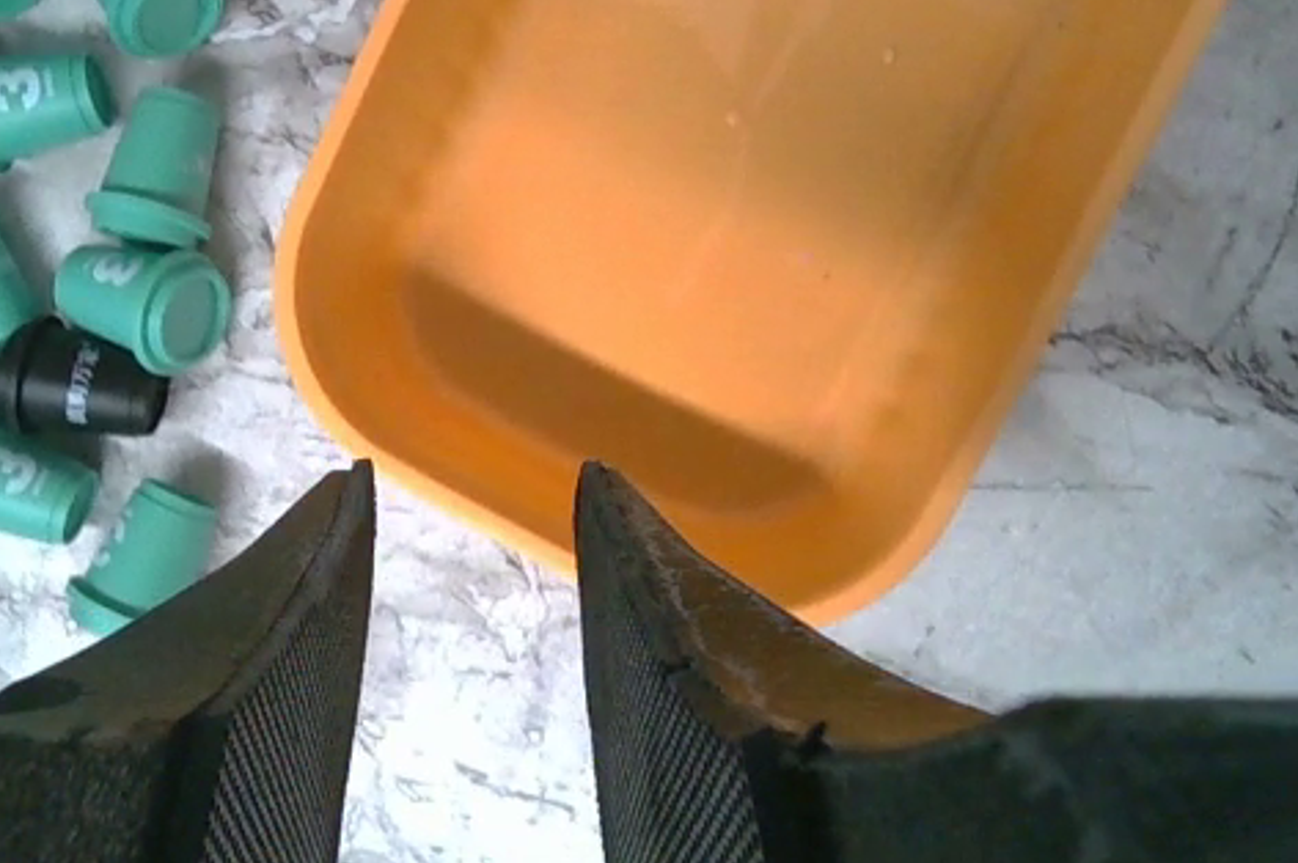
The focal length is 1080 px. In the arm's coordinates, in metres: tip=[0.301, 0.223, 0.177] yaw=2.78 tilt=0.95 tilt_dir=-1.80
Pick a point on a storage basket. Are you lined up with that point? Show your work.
Storage basket: pixel (842, 147)
Where the gripper would land if it went straight down: (574, 464)
Offset right in the picture ≈ 0.074 m
Offset up in the picture ≈ 0.087 m
Picture right, in the arm's axes = (cos(yaw), sin(yaw)) = (cos(2.78), sin(2.78)) = (-0.935, 0.354)
Picture up, in the arm's axes = (-sin(yaw), cos(yaw)) = (-0.354, -0.935)
Move = offset right · picture right + offset up · picture up = 0.074 · (-0.935, 0.354) + 0.087 · (-0.354, -0.935) = (-0.100, -0.055) m
Target = tip + move = (0.301, 0.223) + (-0.100, -0.055) = (0.201, 0.168) m
Distance to move = √((-0.100)² + (-0.055)²) = 0.114 m
Lined up (within 0.02 m)? 0.114 ≥ 0.02, so no
